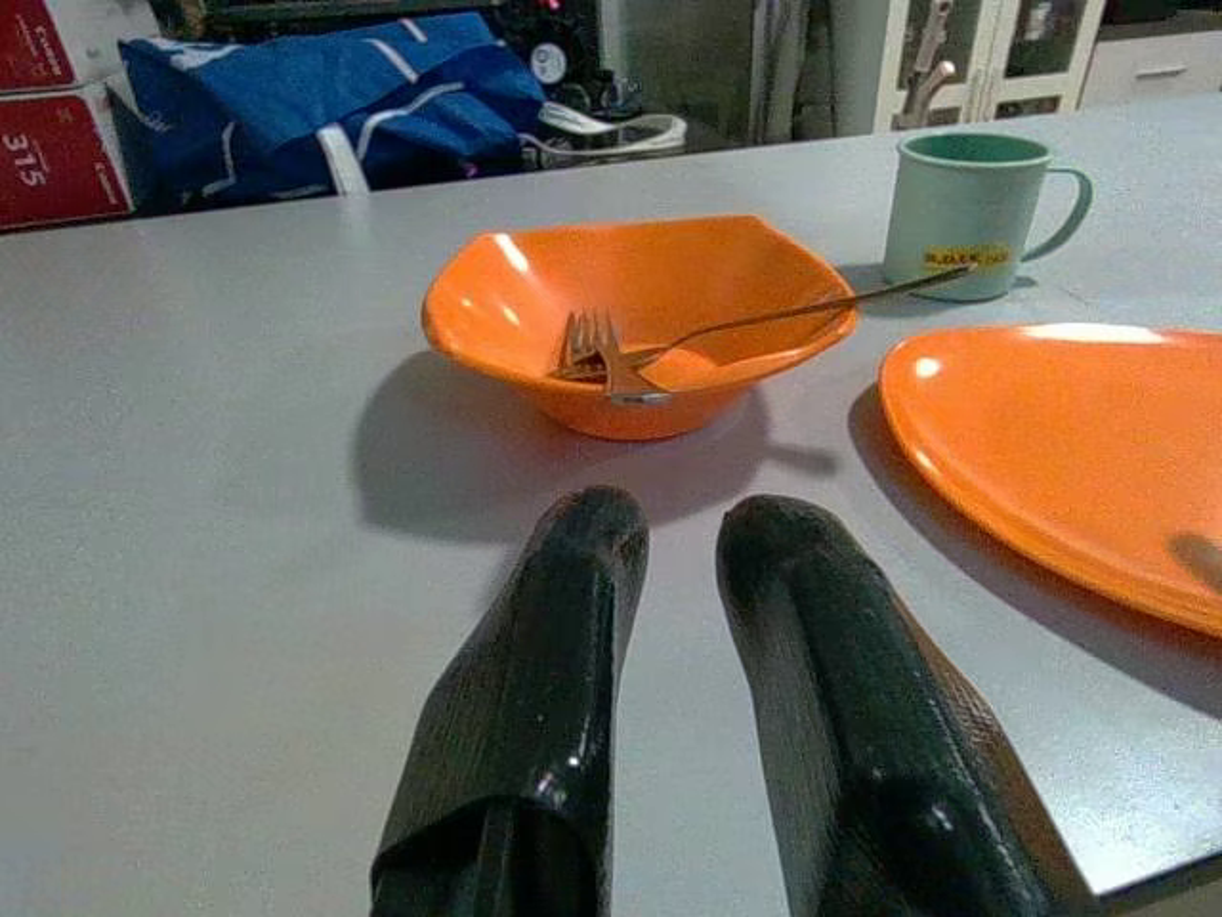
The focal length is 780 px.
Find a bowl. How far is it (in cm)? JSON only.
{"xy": [631, 325], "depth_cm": 40.3}
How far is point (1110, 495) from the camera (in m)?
0.297
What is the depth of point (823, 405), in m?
0.363
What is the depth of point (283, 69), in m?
0.682
